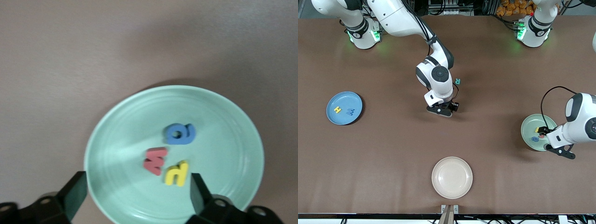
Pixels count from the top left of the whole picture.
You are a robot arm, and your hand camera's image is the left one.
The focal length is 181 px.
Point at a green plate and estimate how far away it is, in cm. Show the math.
Pixel: (116, 139)
Opposite edges: (85, 154), (263, 154)
Size in the image = 263 - 85 = 178 px
Actual size ≈ 19.5 cm
Depth = focal length × actual size / size in the image = 181 × 19.5 / 178 = 19.8 cm
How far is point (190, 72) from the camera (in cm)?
19.9
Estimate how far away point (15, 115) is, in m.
0.212
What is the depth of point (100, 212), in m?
0.252
